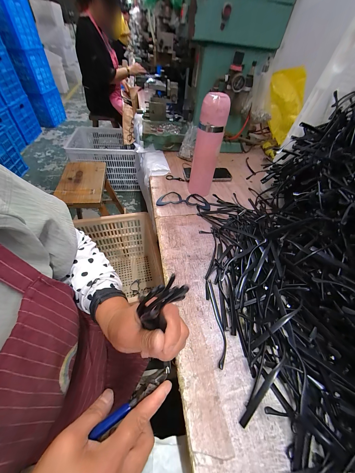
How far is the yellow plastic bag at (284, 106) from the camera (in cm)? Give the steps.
Edges: (284, 69), (273, 158)
Real size ≈ 36.4 cm
Size in pixels = √((284 - 273)² + (158 - 69)²) = 90 px
Focal length ≈ 180 px
Depth = focal length · real size / size in pixels = 180 · 36.4 / 90 = 72.8 cm
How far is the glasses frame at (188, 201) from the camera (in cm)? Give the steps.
Edges: (156, 200), (210, 205)
Real size ≈ 15.3 cm
Size in pixels = √((210 - 156)² + (205 - 200)²) = 54 px
Depth = focal length · real size / size in pixels = 180 · 15.3 / 54 = 51.0 cm
